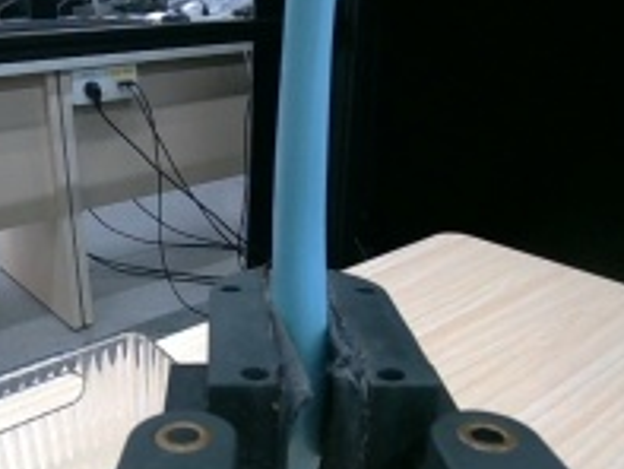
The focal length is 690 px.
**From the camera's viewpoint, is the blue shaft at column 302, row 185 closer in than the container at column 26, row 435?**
yes

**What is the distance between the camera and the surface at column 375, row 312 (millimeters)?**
98 mm

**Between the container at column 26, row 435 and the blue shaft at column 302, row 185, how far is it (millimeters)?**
216 mm

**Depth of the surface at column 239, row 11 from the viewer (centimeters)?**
189.9 cm

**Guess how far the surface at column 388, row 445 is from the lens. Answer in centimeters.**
7.9 cm

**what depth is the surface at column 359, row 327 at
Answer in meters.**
0.092 m

